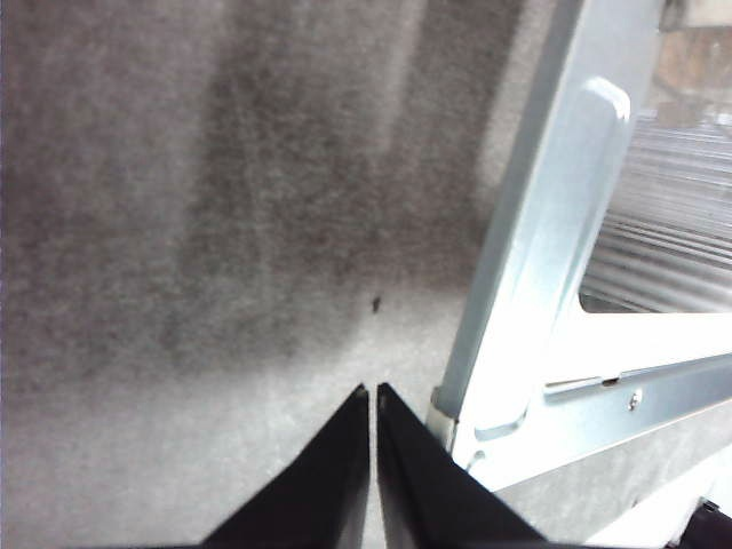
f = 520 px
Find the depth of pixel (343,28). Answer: From where the picture was taken, pixel (343,28) is about 10.9 centimetres away.
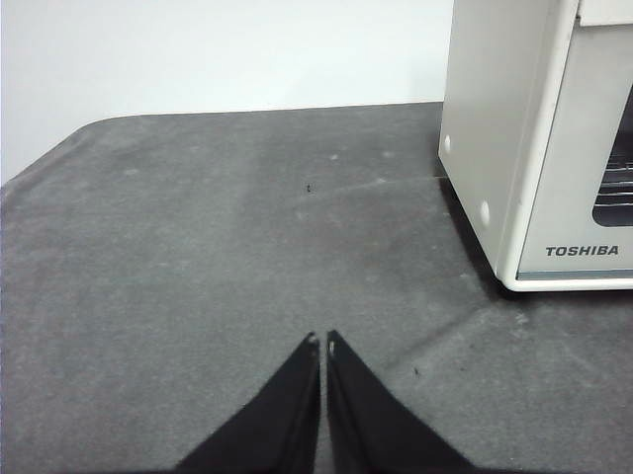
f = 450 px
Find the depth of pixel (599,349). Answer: From where the picture was taken, pixel (599,349) is about 27.0 centimetres away.
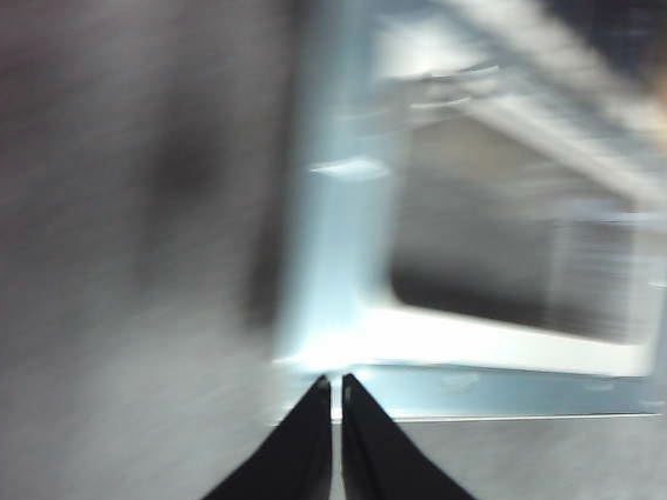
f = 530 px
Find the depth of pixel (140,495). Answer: From where the picture was taken, pixel (140,495) is about 18.0 centimetres away.
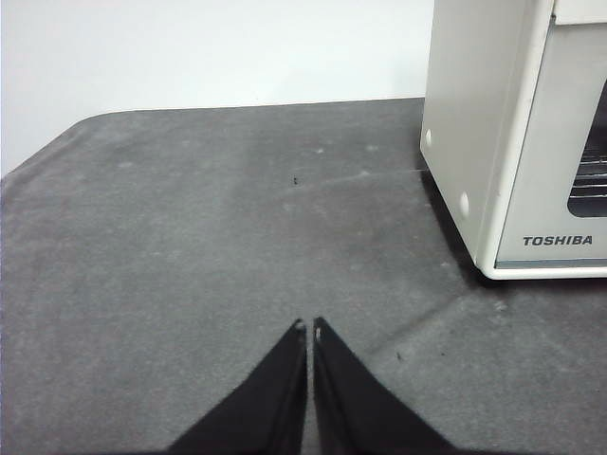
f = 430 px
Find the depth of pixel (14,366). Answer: From where the picture was taken, pixel (14,366) is about 27.1 centimetres away.
